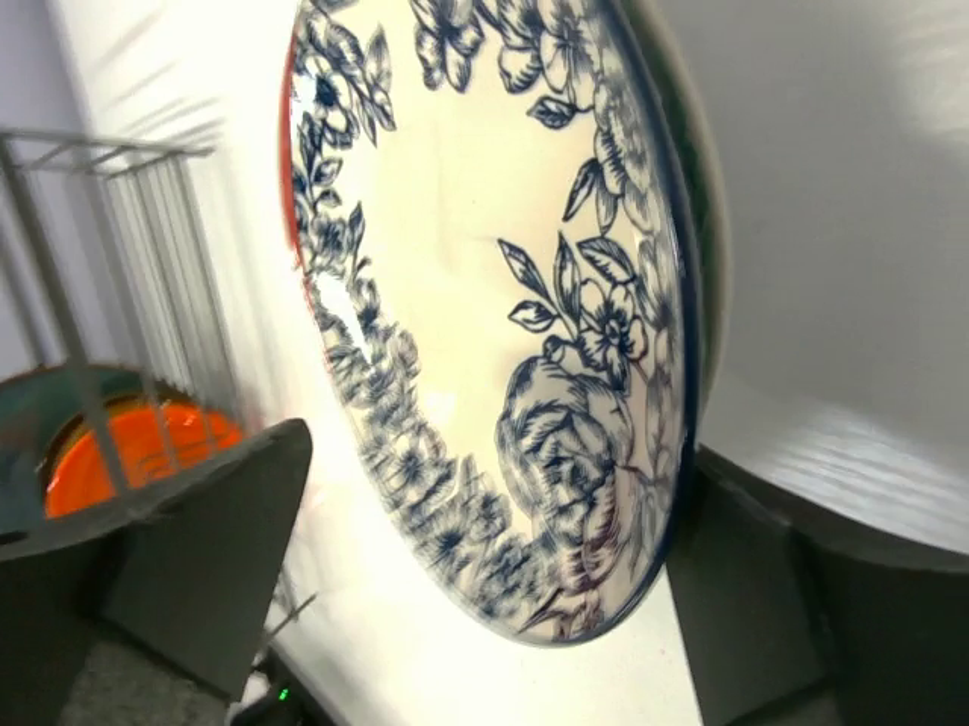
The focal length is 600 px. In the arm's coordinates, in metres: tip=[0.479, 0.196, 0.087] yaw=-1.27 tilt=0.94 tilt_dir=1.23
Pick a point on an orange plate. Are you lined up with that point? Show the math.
Orange plate: pixel (79, 484)
Going straight down, the gripper lands at: (628, 371)
Offset right in the picture ≈ -0.366 m
Offset up in the picture ≈ -0.164 m
Picture right, in the arm's axes = (cos(yaw), sin(yaw)) = (cos(-1.27), sin(-1.27)) = (0.296, -0.955)
Picture up, in the arm's axes = (-sin(yaw), cos(yaw)) = (0.955, 0.296)
Move = offset right × picture right + offset up × picture up = -0.366 × (0.296, -0.955) + (-0.164) × (0.955, 0.296) = (-0.265, 0.301) m
Target = tip + move = (0.479, 0.196) + (-0.265, 0.301) = (0.214, 0.497) m
Distance to move = √((-0.265)² + 0.301²) = 0.401 m
Lined up (within 0.02 m)? 0.401 ≥ 0.02, so no
